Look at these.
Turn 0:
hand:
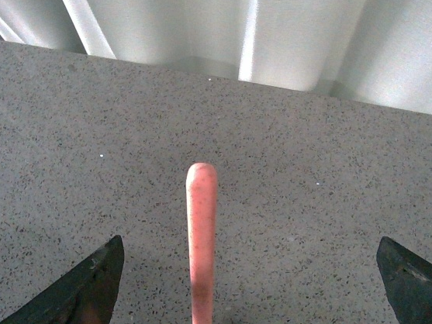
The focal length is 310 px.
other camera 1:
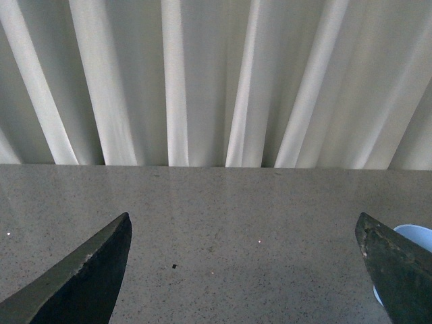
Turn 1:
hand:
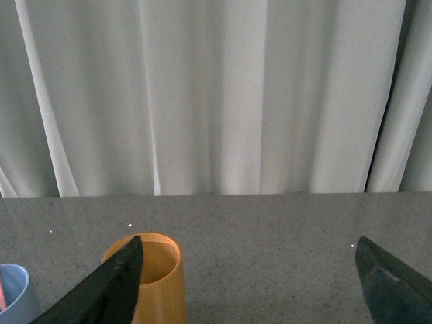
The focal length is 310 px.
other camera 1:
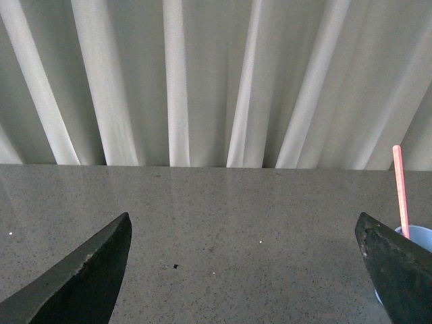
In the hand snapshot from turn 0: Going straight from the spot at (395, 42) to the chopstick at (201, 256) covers 12.3 inches.
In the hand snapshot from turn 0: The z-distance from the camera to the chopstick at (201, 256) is 3.3 inches.
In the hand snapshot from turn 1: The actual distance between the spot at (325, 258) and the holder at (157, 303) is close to 11.9 inches.
